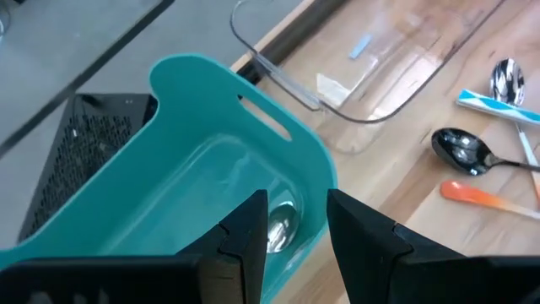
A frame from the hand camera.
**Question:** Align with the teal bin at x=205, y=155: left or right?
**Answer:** Left

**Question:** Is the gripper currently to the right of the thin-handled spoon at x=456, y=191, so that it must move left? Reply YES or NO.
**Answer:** NO

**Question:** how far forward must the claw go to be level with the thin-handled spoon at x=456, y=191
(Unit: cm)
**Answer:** 14 cm

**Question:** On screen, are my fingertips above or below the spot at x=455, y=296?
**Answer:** Above

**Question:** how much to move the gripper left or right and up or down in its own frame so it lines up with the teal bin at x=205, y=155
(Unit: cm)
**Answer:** 9 cm left, then 5 cm down

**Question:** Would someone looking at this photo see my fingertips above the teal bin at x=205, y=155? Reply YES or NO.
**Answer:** NO

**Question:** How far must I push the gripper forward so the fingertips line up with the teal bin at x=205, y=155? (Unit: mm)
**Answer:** 197 mm

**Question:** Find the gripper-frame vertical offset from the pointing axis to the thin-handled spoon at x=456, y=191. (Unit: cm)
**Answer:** 7 cm down

